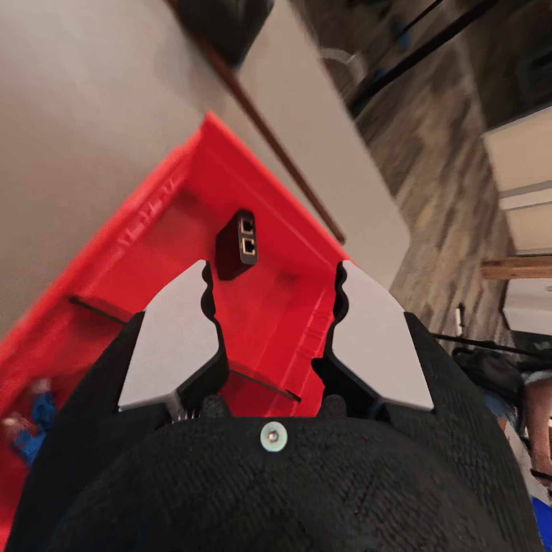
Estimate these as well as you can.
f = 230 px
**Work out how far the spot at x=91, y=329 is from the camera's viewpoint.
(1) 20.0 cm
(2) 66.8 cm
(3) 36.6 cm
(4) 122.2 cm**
(1) 20.0 cm

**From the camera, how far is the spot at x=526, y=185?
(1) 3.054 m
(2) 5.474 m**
(1) 3.054 m

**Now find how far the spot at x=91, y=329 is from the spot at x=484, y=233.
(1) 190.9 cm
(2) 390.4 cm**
(2) 390.4 cm

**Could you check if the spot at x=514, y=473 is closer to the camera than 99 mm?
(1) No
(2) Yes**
(2) Yes

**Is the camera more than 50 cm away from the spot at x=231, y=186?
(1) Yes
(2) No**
(2) No

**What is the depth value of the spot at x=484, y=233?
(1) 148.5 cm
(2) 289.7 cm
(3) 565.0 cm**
(2) 289.7 cm

